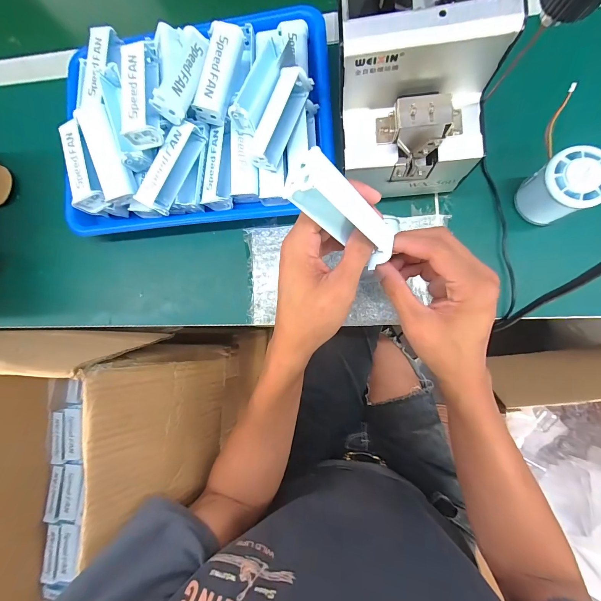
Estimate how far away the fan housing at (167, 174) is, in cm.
33.3
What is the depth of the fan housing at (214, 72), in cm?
33.5
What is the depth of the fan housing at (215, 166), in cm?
35.4
